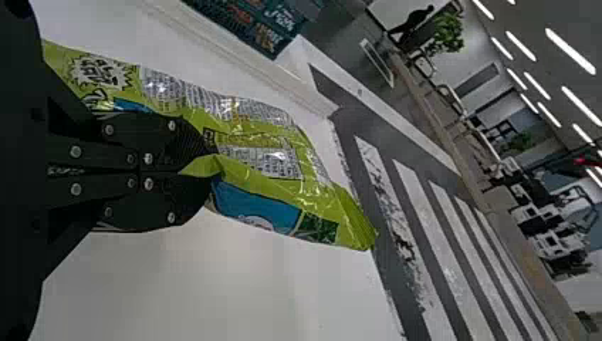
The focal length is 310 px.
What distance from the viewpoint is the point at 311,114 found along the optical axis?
2.304ft

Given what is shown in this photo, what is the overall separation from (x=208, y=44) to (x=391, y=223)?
2.30m

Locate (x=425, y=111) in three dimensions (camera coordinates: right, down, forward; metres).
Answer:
(2.776, -1.341, 7.160)

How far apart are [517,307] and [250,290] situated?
4.82m

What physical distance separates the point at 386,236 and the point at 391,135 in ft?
6.47

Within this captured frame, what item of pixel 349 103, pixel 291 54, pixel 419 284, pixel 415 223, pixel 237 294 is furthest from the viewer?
pixel 349 103

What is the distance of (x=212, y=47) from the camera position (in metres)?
0.54

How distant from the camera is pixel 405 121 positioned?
203.83 inches

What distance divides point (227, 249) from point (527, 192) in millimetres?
9909

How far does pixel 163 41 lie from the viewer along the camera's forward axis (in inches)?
18.37

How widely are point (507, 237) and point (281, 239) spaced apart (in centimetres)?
682.0

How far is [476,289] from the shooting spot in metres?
3.18

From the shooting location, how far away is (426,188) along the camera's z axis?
3.89 metres

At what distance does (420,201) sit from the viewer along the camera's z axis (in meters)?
3.44

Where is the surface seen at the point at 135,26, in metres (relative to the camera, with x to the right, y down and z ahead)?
(-0.246, -0.206, 0.442)

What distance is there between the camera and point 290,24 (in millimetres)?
650

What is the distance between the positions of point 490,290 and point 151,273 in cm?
414.5

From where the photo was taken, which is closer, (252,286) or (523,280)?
(252,286)

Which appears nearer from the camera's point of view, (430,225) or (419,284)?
(419,284)

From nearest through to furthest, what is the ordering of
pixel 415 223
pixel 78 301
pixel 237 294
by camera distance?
pixel 78 301, pixel 237 294, pixel 415 223

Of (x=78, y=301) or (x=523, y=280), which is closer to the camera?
(x=78, y=301)

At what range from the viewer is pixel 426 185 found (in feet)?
13.04

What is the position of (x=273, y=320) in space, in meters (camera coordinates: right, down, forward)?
(-0.035, 0.165, 0.335)
